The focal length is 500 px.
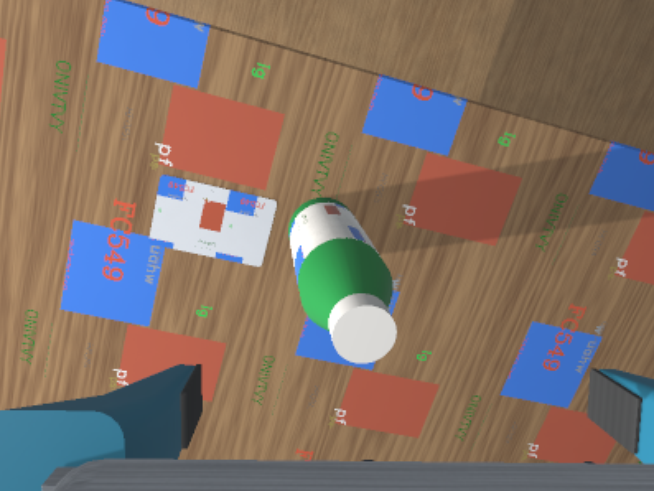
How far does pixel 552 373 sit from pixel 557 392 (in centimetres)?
2.2

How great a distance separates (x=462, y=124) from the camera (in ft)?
1.207

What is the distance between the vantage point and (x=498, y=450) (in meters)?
0.475

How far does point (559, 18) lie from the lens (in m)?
0.996

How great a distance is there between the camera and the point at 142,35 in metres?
0.319

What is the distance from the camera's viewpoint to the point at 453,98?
36.0 cm

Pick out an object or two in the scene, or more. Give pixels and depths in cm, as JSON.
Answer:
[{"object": "card", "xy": [211, 221], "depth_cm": 36.6}, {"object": "bottle", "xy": [341, 279], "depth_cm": 25.3}]

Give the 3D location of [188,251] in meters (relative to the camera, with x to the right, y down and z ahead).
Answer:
(-0.104, 0.004, 0.371)

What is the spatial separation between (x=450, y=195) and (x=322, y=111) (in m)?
0.117

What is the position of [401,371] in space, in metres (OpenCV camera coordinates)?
(0.062, 0.106, 0.432)

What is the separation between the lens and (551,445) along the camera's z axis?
48.0 cm

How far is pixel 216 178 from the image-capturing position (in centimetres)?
35.7

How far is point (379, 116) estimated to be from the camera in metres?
0.358

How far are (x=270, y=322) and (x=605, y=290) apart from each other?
0.278 m
